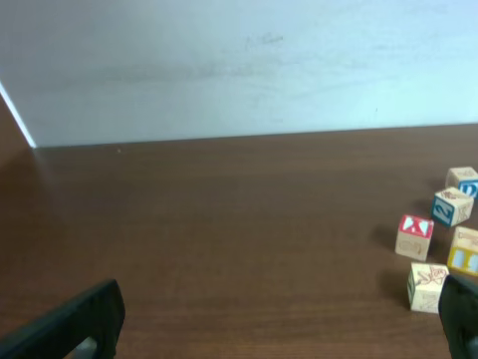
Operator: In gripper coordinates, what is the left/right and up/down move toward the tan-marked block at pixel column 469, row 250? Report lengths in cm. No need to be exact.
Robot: 17 cm right, 12 cm down
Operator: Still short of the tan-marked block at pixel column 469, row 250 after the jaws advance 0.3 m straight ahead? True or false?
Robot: false
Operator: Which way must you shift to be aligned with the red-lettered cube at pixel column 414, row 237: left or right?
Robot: right
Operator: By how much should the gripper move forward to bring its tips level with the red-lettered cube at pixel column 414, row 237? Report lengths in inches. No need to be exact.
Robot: 8 in
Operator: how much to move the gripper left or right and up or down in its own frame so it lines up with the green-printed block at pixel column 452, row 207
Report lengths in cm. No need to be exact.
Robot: 19 cm right, 11 cm down
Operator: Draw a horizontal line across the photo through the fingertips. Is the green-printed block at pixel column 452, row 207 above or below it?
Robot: above
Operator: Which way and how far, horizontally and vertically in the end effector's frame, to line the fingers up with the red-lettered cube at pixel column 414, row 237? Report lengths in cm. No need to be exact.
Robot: 13 cm right, 12 cm down
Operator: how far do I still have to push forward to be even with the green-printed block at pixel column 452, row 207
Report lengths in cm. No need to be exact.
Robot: 24 cm
